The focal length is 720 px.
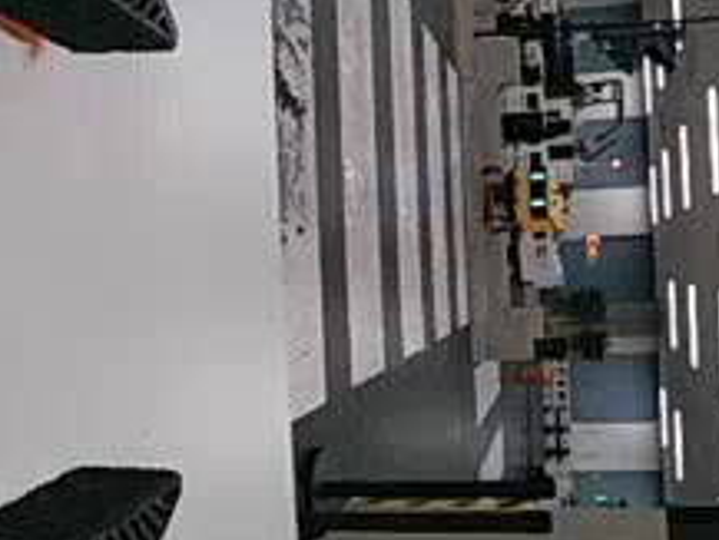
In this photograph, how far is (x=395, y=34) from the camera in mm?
4187

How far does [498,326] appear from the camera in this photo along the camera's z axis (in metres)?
6.632

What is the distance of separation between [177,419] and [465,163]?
6.076 meters

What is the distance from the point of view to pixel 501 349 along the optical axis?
652.8 centimetres

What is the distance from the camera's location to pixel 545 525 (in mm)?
2106

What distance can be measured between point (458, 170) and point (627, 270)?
4257 millimetres

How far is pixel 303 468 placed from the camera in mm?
2649

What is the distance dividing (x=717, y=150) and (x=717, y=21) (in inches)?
51.65

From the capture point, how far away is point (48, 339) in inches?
14.78

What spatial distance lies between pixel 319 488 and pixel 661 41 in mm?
5091

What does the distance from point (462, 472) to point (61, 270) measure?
18.407 feet

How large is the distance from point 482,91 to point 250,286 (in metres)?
7.136

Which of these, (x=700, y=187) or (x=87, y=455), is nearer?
(x=87, y=455)

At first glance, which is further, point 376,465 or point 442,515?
point 376,465

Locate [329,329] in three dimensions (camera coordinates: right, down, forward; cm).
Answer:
(-11.0, 23.8, 293.9)

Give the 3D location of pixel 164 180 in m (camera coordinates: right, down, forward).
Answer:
(-0.123, -0.058, 0.478)

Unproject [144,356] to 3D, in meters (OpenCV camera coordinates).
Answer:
(-0.128, 0.052, 0.454)

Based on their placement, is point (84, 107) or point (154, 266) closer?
point (84, 107)

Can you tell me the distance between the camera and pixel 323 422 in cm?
285.0

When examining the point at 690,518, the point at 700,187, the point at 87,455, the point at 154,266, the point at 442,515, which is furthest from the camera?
the point at 700,187

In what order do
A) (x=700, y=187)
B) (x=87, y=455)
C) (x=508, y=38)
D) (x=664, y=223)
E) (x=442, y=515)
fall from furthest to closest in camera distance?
(x=664, y=223) → (x=700, y=187) → (x=508, y=38) → (x=442, y=515) → (x=87, y=455)

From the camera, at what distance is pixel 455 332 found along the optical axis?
225.56 inches

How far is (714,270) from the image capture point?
25.017ft
